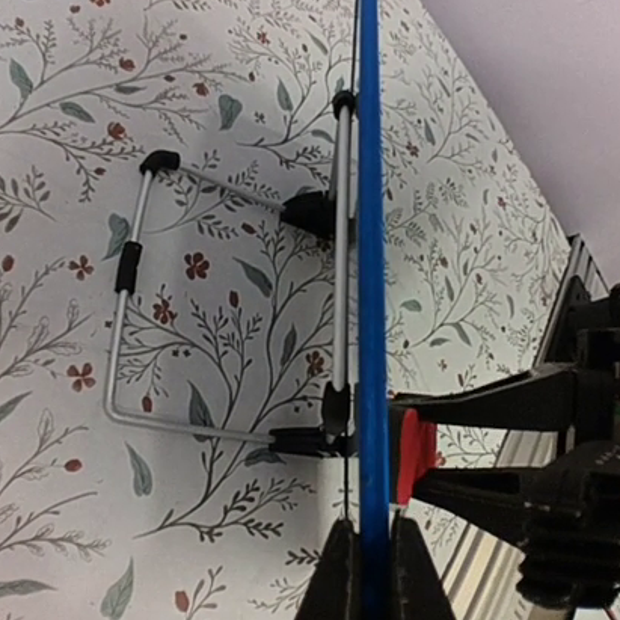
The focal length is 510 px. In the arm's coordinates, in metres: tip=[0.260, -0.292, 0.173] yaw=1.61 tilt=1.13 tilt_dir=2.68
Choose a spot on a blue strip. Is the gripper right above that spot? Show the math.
Blue strip: at (371, 417)
Where the gripper would land: (112, 510)
Gap right in the picture ≈ -0.008 m (measured parallel to the ground, though from here the point appears right of the landing spot)
Gap up in the picture ≈ 0.023 m
Picture right, in the arm's axes = (cos(yaw), sin(yaw)) = (cos(1.61), sin(1.61)) = (-0.039, 0.999)
Picture up, in the arm's axes = (-sin(yaw), cos(yaw)) = (-0.999, -0.039)
Move = gap right * picture right + gap up * picture up = -0.008 * (-0.039, 0.999) + 0.023 * (-0.999, -0.039) = (-0.023, -0.009) m
New position = tip + move = (0.260, -0.292) + (-0.023, -0.009) = (0.237, -0.301) m
Length of the move = sqrt((-0.023)^2 + (-0.009)^2) = 0.025 m
Lined up (within 0.02 m)? 0.025 >= 0.02, so no
